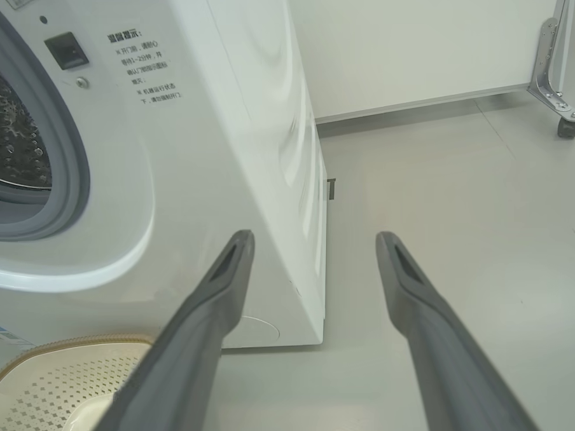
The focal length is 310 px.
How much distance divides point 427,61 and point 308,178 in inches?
18.11

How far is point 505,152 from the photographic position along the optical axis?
66.3 centimetres

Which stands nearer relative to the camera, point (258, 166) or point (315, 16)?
point (258, 166)

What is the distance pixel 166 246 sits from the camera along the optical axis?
305 millimetres

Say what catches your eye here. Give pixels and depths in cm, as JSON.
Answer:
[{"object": "caster wheel", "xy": [564, 126], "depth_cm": 63.9}]

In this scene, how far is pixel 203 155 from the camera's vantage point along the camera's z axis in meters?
0.228

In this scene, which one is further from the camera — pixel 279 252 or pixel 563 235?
pixel 563 235

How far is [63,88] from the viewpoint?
0.717 feet

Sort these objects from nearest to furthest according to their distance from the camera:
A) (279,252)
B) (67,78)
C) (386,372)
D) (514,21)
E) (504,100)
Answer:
(67,78), (279,252), (386,372), (514,21), (504,100)

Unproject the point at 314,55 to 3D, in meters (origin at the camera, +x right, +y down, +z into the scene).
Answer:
(0.059, -0.359, 0.693)

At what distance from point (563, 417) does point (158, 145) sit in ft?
1.645

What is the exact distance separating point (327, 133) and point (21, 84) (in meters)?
0.768

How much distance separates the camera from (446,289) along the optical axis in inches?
18.84

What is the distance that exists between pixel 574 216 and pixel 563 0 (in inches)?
18.59

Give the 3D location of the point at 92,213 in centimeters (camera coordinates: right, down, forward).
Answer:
(-18.8, -0.2, 30.8)

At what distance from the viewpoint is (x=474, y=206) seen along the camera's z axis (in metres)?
0.580

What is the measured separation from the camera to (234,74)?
0.235m

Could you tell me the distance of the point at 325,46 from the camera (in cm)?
67.9
